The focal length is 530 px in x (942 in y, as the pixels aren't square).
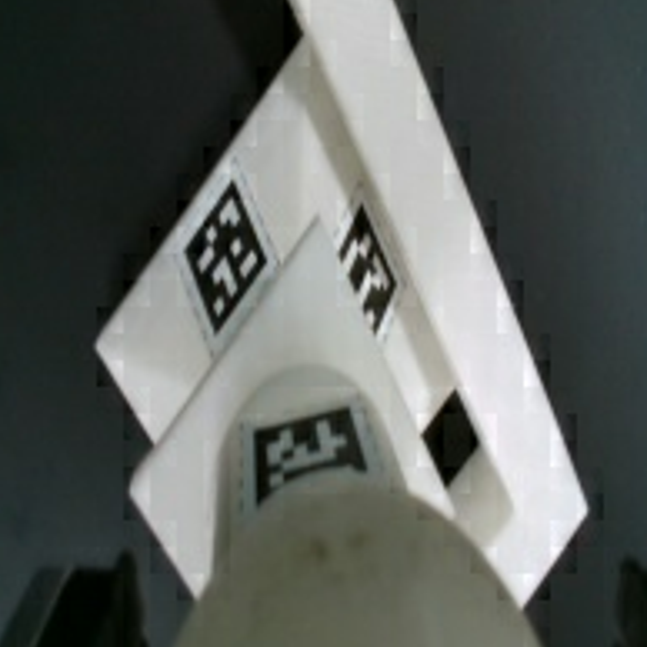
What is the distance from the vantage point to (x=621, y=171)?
0.190 meters

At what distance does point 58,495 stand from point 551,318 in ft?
0.591

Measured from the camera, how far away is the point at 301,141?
0.516ft

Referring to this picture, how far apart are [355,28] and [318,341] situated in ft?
0.171

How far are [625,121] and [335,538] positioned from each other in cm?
17.3

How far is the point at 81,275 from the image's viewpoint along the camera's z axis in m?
0.173

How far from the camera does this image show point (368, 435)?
3.33 inches

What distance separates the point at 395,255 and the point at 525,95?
0.191 ft

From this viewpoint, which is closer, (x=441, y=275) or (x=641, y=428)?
(x=441, y=275)

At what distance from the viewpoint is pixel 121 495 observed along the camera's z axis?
0.186 metres

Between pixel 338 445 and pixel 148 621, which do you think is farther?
pixel 148 621

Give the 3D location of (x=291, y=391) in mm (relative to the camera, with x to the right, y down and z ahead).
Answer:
(-7, 8, 115)

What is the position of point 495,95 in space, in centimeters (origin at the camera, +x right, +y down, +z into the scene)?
(5.9, -4.4, 18.0)

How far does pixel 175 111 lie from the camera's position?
168 millimetres

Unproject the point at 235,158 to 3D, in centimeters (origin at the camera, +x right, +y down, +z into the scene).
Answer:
(-2.7, -2.8, 16.2)

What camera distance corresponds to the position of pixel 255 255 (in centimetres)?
15.6

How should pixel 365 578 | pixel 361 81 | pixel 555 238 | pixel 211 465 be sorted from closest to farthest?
pixel 365 578 < pixel 211 465 < pixel 361 81 < pixel 555 238

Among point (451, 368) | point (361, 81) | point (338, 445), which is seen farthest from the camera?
point (451, 368)

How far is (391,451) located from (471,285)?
8.2 centimetres

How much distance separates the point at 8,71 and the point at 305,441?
0.423 ft

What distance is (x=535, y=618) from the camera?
0.715 feet

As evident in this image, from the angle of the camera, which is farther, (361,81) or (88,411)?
(88,411)

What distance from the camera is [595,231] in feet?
0.633
